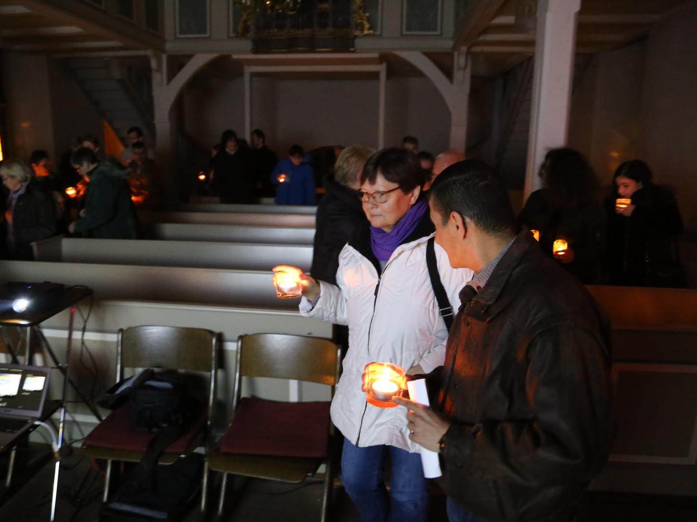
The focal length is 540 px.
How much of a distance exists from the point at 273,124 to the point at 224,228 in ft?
25.3

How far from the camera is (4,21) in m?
6.92

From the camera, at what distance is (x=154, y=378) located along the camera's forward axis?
2.74 meters

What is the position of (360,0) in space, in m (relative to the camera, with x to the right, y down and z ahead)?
(0.18, -4.02, 8.28)

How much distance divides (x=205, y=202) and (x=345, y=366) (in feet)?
21.0

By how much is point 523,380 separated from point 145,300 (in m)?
2.59

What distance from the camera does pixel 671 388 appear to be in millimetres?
2663

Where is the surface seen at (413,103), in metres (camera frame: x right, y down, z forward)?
(1.41, -3.44, 11.74)

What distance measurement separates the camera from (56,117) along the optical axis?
963cm

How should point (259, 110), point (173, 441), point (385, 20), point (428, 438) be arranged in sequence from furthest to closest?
point (259, 110), point (385, 20), point (173, 441), point (428, 438)

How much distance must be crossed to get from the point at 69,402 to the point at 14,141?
319 inches

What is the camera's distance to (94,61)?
32.8ft

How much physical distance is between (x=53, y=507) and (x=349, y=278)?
1888 mm

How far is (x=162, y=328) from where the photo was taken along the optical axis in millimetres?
2910

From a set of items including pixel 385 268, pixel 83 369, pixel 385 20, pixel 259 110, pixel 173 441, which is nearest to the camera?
pixel 385 268

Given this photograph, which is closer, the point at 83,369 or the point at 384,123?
the point at 83,369

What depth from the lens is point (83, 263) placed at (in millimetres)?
3706

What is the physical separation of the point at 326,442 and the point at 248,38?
765cm

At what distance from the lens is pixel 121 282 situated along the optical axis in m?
3.57

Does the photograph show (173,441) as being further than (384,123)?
No

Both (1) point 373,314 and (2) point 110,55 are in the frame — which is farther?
(2) point 110,55

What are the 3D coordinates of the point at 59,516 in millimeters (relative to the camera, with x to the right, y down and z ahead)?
(-1435, 1271, 2628)

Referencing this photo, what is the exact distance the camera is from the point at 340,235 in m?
2.42
